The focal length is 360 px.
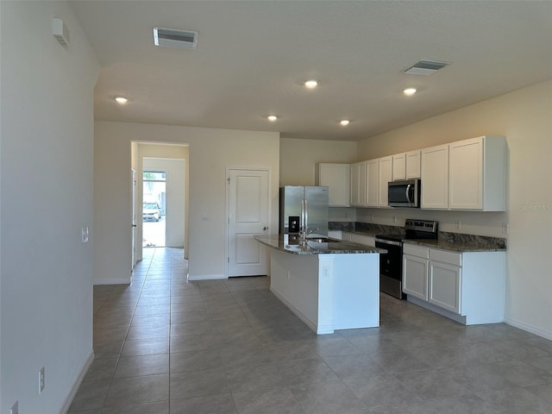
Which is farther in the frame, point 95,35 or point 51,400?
point 95,35

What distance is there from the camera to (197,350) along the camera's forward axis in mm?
3400

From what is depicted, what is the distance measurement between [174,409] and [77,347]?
2.97ft

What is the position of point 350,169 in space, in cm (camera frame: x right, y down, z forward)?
(149, -75, 725)

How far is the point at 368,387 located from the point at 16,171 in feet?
8.67

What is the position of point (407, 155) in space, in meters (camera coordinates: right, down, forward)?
(1.99, -0.78, 5.50)

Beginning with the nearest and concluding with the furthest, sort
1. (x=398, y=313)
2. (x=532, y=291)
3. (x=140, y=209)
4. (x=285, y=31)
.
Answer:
(x=285, y=31), (x=532, y=291), (x=398, y=313), (x=140, y=209)

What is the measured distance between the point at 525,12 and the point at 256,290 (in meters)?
4.64

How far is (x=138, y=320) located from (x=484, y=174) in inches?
170

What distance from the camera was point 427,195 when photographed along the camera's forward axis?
5.04m

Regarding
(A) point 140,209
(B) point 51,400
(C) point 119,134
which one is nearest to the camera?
(B) point 51,400

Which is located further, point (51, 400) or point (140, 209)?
point (140, 209)

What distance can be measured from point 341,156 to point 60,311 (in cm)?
625

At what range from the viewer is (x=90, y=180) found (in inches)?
122

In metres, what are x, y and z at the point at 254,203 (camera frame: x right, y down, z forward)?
(-0.39, -0.06, 6.70)

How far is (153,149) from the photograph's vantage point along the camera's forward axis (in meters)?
8.55

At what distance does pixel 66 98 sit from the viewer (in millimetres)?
2434

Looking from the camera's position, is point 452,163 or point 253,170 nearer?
point 452,163

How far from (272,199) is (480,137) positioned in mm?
3621

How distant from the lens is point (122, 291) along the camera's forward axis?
18.3 ft

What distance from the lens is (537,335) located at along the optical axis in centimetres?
383

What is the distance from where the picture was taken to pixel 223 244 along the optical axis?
6527 mm

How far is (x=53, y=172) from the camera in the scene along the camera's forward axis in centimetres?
216
